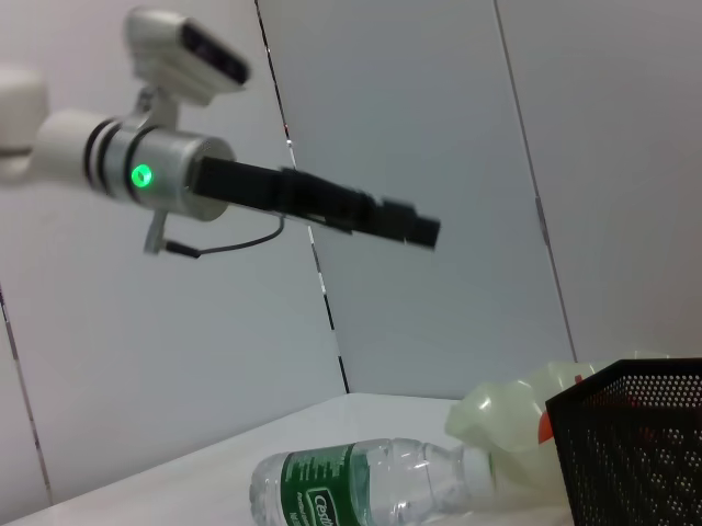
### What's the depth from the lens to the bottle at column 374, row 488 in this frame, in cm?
46.3cm

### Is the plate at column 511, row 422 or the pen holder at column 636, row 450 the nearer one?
the pen holder

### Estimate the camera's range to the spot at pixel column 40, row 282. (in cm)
78.8cm

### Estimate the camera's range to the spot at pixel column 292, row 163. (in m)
0.974m

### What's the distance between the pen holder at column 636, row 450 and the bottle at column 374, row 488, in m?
0.223m

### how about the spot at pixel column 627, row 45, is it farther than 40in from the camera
no

